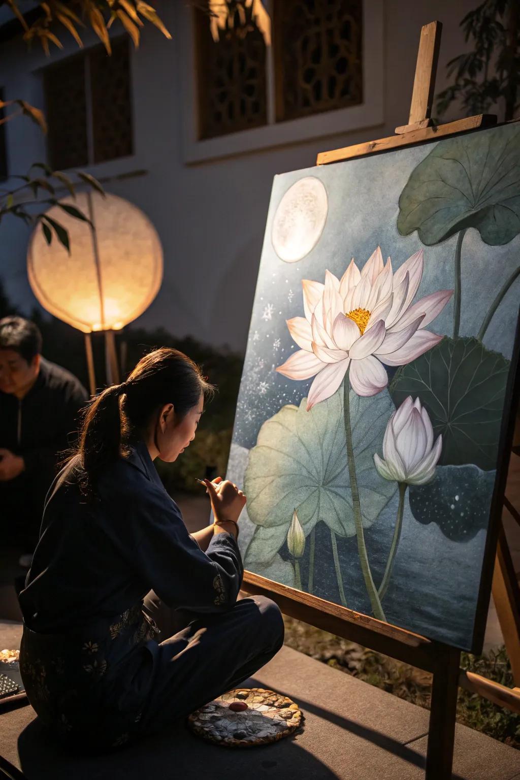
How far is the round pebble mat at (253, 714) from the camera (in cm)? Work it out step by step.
Edges: (188, 719), (304, 719)
Physical span ~ 31.3 cm
Span in the image = 304 - 188 = 116 px
Focal length ~ 800 px
Distance from the camera = focal length * physical span / span in the image = 800 * 31.3 / 116 = 215.9 cm
